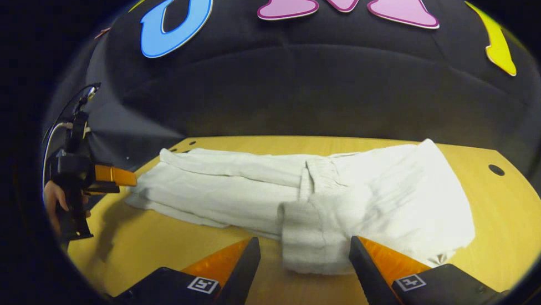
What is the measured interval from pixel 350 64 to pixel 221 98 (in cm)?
32.1

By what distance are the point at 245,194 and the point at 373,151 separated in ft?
0.712

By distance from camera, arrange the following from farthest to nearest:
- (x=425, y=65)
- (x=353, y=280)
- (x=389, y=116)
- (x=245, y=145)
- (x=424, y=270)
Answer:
1. (x=245, y=145)
2. (x=389, y=116)
3. (x=425, y=65)
4. (x=353, y=280)
5. (x=424, y=270)

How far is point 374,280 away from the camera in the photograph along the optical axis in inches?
2.45

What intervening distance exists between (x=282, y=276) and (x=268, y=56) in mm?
418

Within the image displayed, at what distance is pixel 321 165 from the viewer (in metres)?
0.261

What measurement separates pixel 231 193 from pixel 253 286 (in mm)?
166

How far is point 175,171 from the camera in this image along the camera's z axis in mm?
383

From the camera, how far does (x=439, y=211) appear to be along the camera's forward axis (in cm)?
11.0

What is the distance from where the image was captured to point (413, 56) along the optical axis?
215mm

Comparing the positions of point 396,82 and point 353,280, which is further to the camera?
point 396,82

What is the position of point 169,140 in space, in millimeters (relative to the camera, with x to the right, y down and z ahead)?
(-414, -63, 640)

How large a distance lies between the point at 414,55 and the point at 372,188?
1.025 ft

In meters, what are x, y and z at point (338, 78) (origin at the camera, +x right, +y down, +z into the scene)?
(0.130, -0.175, 0.314)

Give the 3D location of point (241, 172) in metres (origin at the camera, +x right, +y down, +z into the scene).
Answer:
(-0.051, 0.039, 0.312)

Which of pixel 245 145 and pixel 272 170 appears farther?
pixel 245 145

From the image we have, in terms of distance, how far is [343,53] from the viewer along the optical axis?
0.904 feet

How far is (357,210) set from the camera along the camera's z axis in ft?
0.528

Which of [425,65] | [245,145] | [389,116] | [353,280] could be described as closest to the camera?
[353,280]

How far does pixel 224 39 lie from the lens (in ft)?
1.056

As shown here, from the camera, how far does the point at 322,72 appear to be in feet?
1.045

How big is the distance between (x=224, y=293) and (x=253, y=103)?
16.67 inches

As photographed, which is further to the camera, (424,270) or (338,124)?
(338,124)
